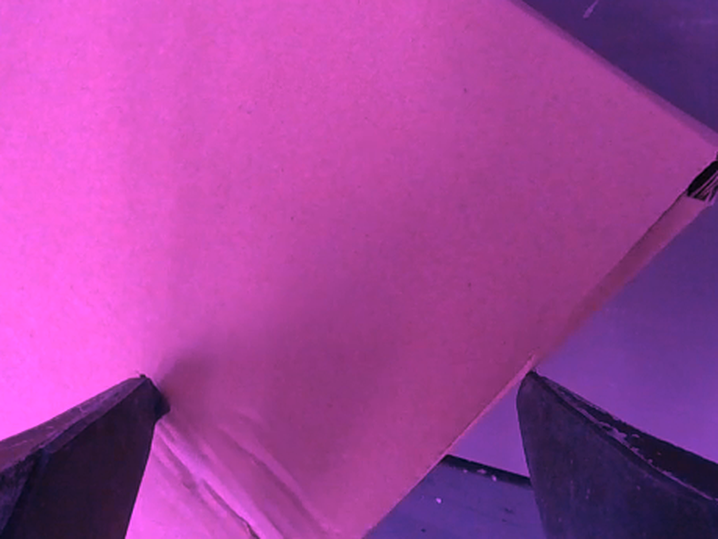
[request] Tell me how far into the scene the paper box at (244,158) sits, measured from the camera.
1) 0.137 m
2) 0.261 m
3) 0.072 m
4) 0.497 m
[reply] 1) 0.137 m
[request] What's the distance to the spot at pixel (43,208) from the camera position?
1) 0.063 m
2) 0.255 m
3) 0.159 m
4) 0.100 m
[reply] 3) 0.159 m
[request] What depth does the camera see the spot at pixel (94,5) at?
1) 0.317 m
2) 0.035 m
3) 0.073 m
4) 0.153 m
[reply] 4) 0.153 m
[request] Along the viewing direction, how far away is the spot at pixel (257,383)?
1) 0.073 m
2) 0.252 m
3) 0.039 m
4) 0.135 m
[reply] 4) 0.135 m
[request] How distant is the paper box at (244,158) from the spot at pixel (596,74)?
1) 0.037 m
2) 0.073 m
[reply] 2) 0.073 m
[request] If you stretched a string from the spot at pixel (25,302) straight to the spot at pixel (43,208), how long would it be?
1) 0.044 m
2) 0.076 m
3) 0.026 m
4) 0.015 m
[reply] 3) 0.026 m
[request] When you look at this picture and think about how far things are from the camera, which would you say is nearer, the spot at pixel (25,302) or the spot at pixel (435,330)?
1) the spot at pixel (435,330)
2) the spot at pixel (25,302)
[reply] 1) the spot at pixel (435,330)
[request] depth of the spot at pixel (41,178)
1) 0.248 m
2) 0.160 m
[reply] 2) 0.160 m
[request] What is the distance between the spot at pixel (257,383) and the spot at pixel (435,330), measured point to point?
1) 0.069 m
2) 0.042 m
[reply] 2) 0.042 m
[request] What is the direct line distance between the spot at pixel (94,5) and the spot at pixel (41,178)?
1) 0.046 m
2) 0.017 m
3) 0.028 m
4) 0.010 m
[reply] 1) 0.046 m
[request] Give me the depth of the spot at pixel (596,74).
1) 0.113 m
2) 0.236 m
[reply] 1) 0.113 m
